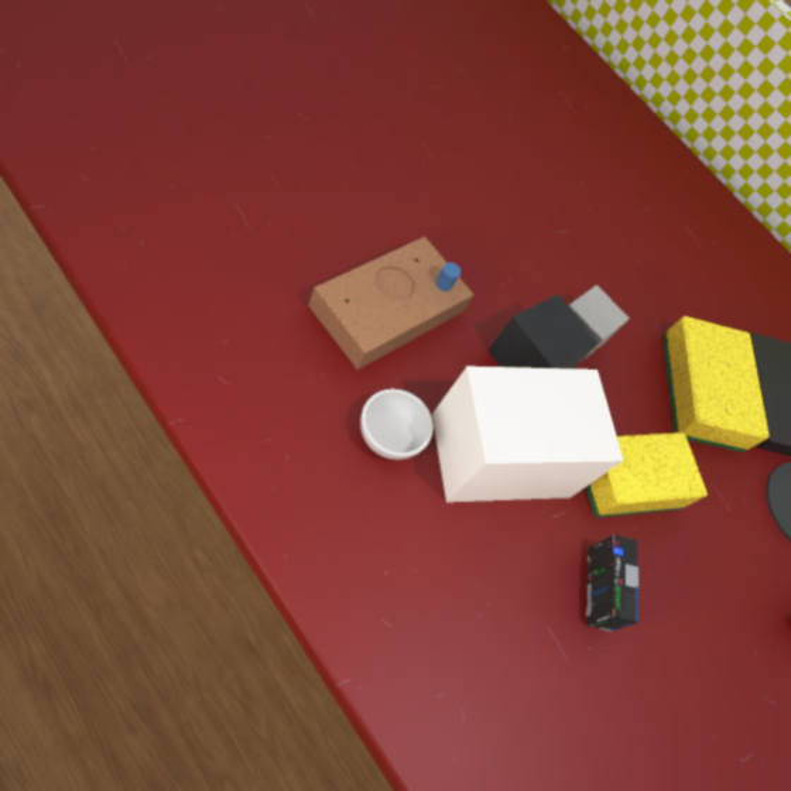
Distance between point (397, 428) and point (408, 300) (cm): 11.1 centimeters
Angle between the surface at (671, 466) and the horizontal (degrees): 0 degrees
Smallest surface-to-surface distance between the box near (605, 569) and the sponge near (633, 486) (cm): 2.7 centimeters
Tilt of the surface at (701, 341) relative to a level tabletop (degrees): 0 degrees
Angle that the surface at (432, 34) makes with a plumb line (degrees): 90 degrees
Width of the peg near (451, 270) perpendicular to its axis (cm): 1.6 centimeters
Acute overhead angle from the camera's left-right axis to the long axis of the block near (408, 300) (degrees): 38 degrees
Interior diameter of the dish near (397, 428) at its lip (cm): 5.1 centimeters
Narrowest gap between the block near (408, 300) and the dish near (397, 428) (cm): 3.3 centimeters
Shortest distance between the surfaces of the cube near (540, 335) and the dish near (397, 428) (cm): 9.8 centimeters
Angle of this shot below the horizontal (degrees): 58 degrees
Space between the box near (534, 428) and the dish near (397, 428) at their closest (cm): 1.0 centimeters
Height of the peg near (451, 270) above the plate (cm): 2.0 centimeters
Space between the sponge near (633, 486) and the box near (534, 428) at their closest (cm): 1.6 centimeters
